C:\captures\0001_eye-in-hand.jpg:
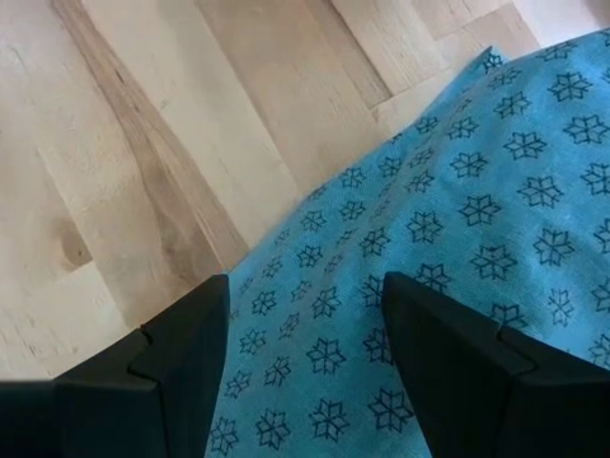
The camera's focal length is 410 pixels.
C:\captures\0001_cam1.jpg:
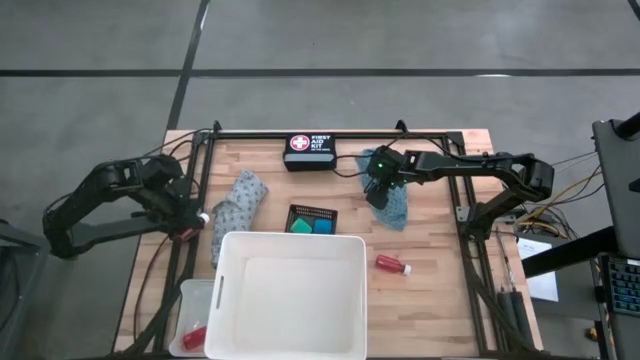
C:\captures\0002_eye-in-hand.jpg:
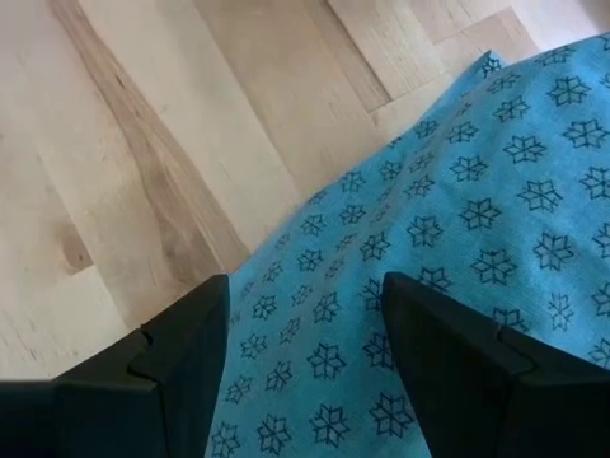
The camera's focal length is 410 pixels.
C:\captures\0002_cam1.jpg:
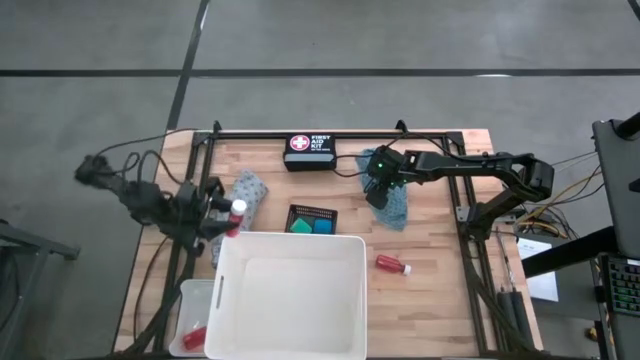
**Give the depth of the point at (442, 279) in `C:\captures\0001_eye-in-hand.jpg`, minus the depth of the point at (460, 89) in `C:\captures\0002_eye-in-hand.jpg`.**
-7 centimeters

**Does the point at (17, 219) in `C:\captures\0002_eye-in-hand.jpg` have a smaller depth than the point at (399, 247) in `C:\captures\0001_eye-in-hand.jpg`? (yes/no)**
no

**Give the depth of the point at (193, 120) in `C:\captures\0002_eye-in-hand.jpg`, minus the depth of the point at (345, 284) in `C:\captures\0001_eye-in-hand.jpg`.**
6 centimeters

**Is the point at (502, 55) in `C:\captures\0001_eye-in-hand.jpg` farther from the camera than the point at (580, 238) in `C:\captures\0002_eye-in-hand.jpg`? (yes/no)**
yes

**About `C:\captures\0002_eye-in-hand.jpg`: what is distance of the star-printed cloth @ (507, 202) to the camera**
about 11 centimeters

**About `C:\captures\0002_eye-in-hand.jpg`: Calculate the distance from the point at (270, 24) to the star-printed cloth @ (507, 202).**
about 13 centimeters

